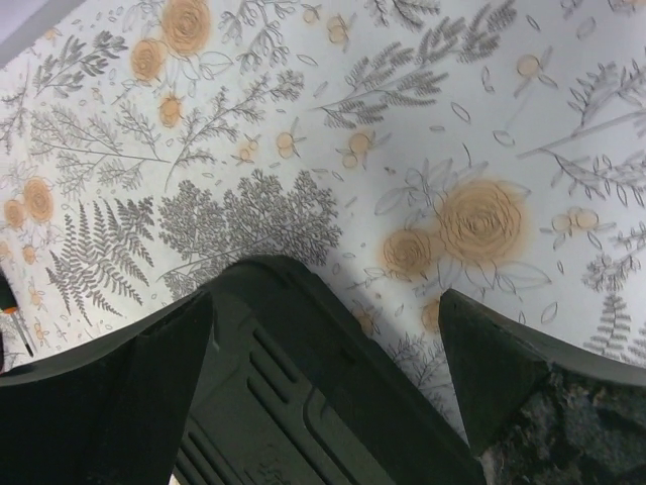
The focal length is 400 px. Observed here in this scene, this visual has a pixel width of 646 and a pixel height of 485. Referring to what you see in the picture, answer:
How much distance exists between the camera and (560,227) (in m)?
0.191

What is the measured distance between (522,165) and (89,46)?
1.009 ft

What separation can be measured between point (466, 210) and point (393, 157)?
4.9 centimetres

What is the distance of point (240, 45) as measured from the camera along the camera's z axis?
0.240 metres

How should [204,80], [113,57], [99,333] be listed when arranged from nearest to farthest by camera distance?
[204,80], [113,57], [99,333]

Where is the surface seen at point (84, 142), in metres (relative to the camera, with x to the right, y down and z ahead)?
(-0.192, -0.082, 0.309)

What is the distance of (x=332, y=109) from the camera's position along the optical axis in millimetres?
225

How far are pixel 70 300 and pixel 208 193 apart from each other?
192 mm

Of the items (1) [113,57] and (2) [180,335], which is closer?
(2) [180,335]

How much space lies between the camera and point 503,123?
192mm

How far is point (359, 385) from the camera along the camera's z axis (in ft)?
0.633

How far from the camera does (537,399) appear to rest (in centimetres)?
7.9

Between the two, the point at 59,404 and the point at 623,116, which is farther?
the point at 623,116

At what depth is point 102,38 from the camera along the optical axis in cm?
28.2

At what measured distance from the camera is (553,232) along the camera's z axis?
192 millimetres

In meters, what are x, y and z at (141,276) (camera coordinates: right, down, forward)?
(-0.146, 0.023, 0.311)

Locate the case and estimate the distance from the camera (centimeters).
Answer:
[303,403], 18.8 centimeters

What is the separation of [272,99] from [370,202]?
8.7cm
